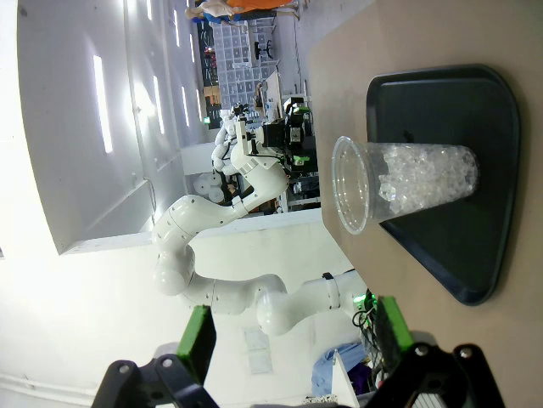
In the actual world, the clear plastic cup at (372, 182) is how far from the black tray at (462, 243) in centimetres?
17.8

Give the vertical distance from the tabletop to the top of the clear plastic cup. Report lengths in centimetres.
15.1

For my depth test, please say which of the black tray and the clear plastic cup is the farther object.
black tray

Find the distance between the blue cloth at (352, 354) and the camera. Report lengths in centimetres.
223.1

